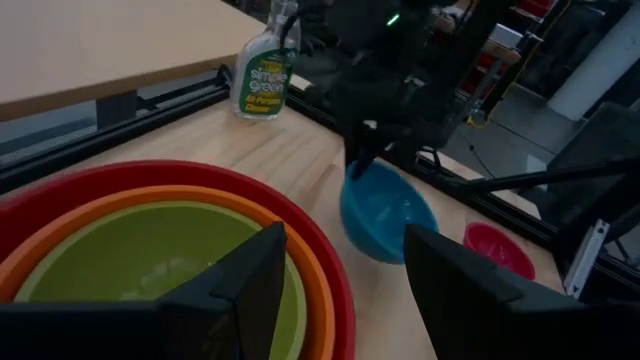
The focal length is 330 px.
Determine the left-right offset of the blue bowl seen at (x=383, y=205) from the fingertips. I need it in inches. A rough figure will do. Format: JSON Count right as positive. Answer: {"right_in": 3}
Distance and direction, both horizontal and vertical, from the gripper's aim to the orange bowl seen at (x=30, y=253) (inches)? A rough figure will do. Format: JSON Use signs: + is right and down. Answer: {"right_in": -8, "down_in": 2}
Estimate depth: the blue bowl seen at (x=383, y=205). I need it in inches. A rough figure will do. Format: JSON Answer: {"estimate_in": 18}
